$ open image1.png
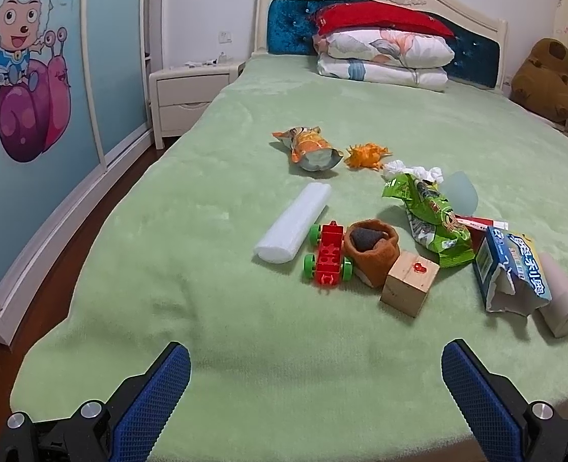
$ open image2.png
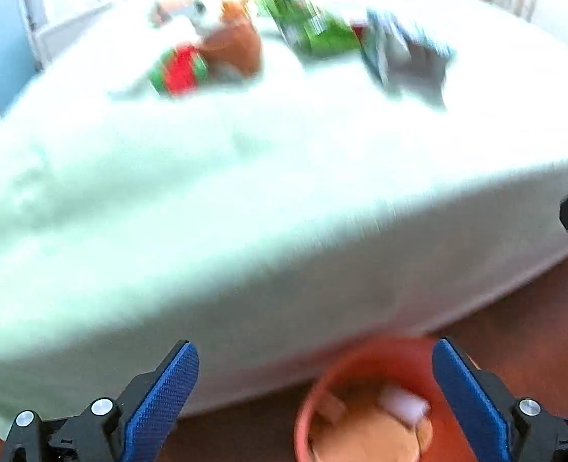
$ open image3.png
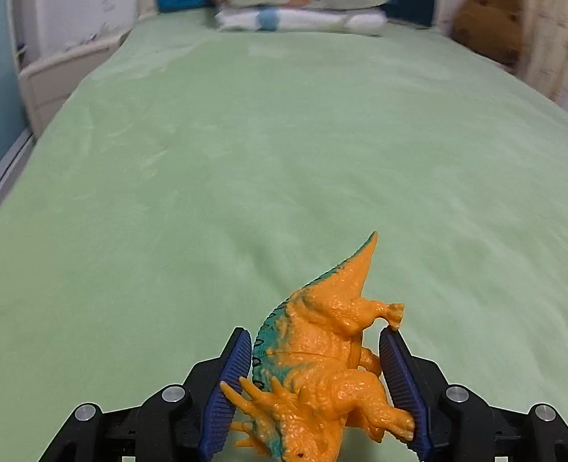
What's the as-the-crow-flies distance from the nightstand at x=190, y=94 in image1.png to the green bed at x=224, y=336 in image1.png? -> approx 175.2 centimetres
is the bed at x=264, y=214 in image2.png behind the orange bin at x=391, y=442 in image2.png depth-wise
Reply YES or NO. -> NO
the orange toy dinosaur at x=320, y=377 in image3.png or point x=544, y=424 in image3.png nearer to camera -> Point x=544, y=424 in image3.png is closer.
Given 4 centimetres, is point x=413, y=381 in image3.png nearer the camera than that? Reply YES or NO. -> NO
